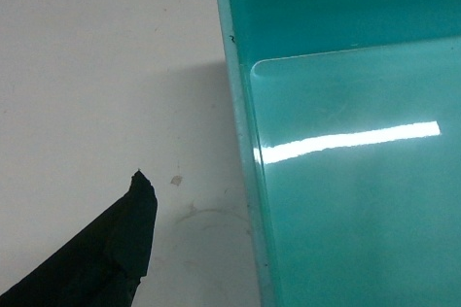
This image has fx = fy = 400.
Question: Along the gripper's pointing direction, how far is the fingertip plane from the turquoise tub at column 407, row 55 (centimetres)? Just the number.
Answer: 15

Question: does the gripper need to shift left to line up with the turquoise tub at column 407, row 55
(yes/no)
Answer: No.

